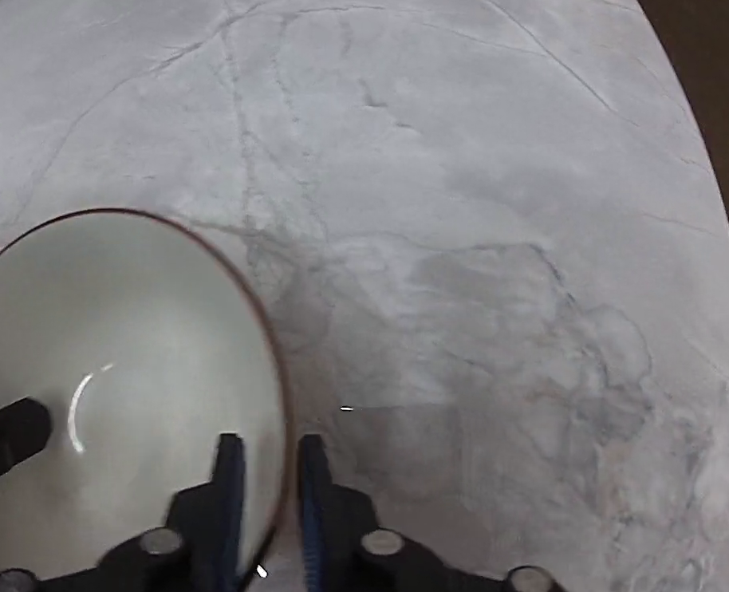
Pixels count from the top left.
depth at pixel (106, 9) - 23 centimetres
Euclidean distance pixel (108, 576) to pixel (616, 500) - 15 centimetres
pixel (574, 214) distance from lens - 17 centimetres
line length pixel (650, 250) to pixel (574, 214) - 3 centimetres
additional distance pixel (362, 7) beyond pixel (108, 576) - 15 centimetres
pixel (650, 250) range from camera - 16 centimetres
